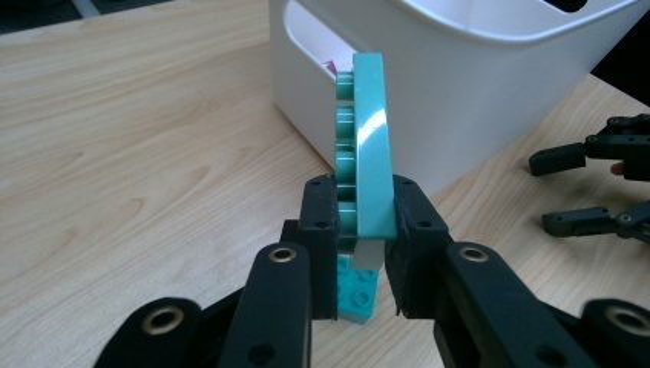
Find the depth of pixel (x=281, y=28). Round it.
Answer:
22 centimetres
From the viewpoint of this shot, is pixel (x=82, y=301) under 43 centimetres away? Return a boolean.
Answer:
True
If I'm looking through this camera, how far away is pixel (x=563, y=112)? Round it.
Answer:
36 centimetres
Give the depth of pixel (x=187, y=45) relative to the camera. Round it.
Answer:
34 centimetres
Estimate how far pixel (x=246, y=146) lies from pixel (x=498, y=192) in the physical scene. Round it.
Answer:
21 centimetres
Can you estimate how far pixel (x=476, y=255) is from pixel (x=82, y=301)? Round it.
Answer:
21 centimetres
What's the depth to pixel (x=246, y=146)? Round it.
Answer:
27 centimetres
